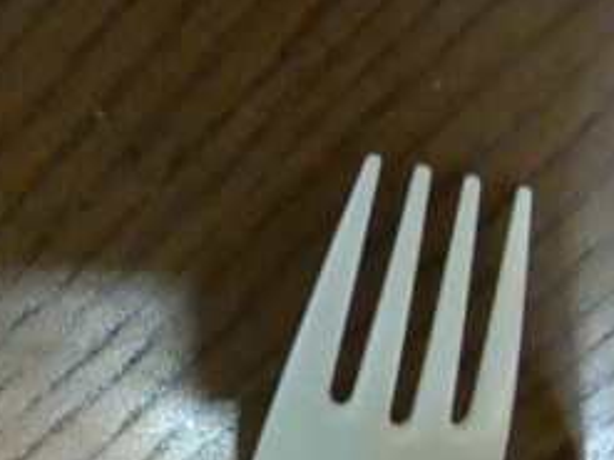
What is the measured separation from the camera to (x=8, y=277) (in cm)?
8.1

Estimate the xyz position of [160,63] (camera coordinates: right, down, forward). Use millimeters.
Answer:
(-14, -16, 75)

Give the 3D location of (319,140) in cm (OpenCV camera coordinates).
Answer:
(0.1, -0.9, 7.9)

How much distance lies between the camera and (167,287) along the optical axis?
0.274ft

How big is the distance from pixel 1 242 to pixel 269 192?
0.092ft

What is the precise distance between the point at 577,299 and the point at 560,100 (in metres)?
0.022

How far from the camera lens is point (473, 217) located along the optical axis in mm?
83

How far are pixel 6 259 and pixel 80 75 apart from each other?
0.069 feet

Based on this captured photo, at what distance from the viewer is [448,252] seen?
3.32 inches

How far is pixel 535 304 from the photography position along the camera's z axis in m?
0.088

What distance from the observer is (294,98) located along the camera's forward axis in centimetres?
7.7

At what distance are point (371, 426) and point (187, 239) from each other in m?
0.028

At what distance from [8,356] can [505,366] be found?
0.176 ft

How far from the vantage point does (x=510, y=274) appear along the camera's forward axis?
0.086 metres

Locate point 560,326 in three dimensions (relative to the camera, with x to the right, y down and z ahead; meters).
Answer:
(0.027, 0.010, 0.089)

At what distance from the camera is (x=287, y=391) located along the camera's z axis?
85mm

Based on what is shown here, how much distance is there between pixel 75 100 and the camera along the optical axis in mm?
75

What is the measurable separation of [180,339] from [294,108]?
0.028 metres
